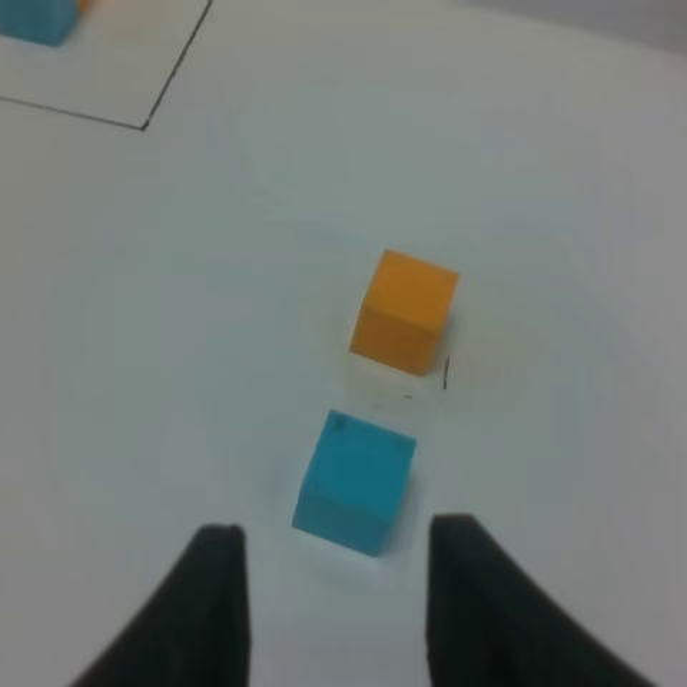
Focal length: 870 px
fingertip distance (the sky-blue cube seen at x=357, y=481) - 24.3 cm
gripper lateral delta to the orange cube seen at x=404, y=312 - right by 5.6 cm
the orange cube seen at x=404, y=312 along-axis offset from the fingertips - 29.0 cm
